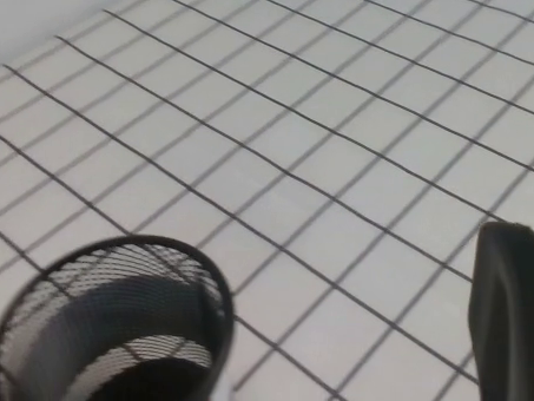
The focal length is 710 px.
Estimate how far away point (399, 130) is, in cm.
47.1
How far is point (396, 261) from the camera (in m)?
0.40
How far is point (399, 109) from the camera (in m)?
0.48
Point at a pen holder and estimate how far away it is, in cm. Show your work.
Location: (114, 245)
Edges: (0, 318), (233, 318)
Apparent span = 233 − 0 = 233 px
Real span ≈ 8.5 cm
Depth = focal length × real span ÷ apparent span = 710 × 8.5 ÷ 233 = 25.9 cm
